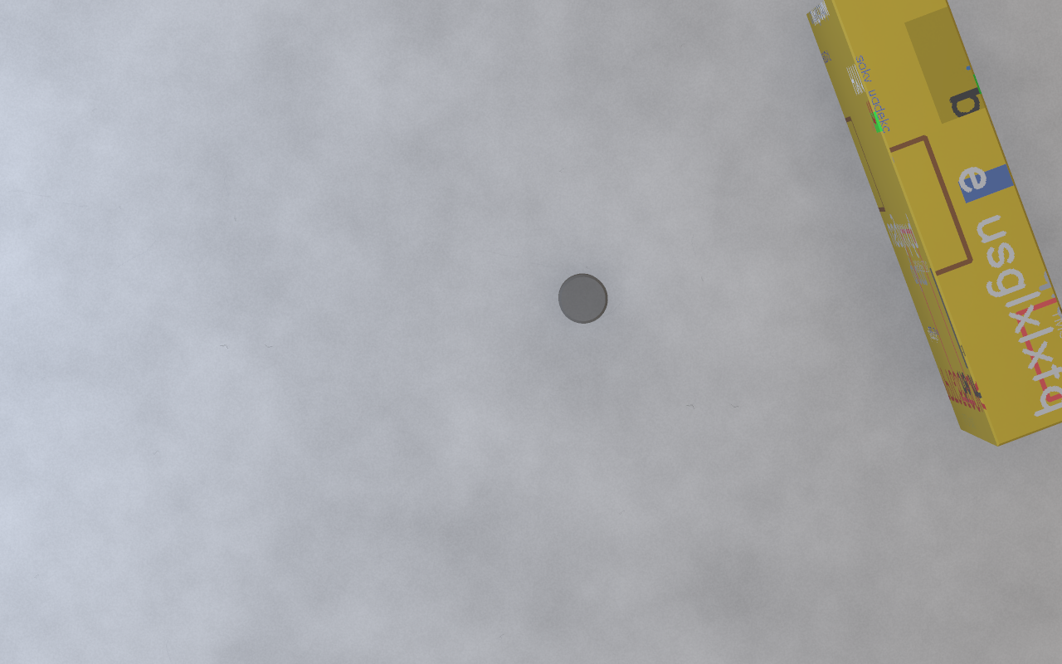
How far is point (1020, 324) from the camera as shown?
110.5 centimetres

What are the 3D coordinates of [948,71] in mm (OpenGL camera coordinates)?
(152, 95, -1102)

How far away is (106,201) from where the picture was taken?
1.202 m

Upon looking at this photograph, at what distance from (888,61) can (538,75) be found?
0.161m

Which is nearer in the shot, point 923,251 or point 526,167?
point 923,251

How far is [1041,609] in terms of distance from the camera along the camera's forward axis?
3.960ft

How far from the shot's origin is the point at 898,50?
1.102m

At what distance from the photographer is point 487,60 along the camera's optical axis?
1.200m

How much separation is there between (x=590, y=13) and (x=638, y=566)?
0.221m

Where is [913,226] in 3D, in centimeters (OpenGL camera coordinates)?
(14.1, 3.9, -111.0)

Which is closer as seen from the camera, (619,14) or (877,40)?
(877,40)

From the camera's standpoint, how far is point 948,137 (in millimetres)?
1103

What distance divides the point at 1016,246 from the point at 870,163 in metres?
0.087

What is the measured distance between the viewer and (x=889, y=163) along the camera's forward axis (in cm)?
111.3

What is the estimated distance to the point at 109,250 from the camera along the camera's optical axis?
1203mm

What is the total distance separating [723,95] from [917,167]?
0.121 metres

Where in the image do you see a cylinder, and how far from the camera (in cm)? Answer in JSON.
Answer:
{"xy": [582, 298], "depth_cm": 117.7}
